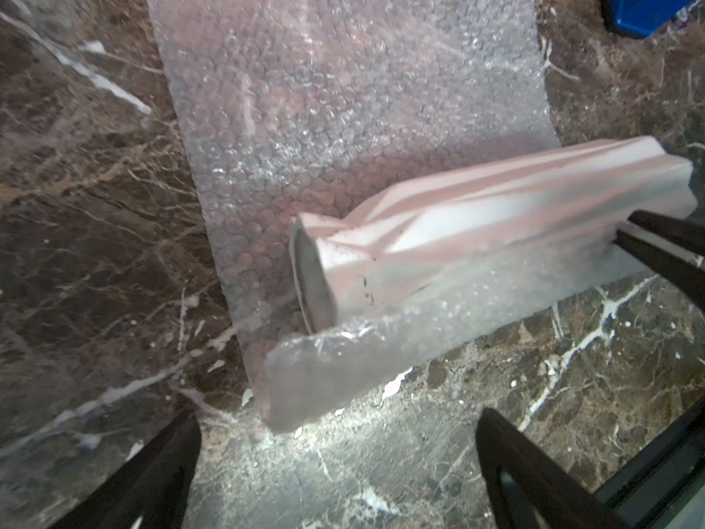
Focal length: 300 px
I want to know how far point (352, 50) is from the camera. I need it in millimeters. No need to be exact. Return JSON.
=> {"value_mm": 205}
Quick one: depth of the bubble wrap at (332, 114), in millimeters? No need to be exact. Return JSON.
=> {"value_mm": 194}
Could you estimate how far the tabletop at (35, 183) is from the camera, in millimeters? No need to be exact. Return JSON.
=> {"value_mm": 134}
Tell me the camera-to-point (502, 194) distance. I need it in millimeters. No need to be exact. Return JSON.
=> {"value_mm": 142}
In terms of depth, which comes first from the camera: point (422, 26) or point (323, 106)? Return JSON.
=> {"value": "point (323, 106)"}
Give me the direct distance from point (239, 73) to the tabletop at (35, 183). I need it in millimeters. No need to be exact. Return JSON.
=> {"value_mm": 119}
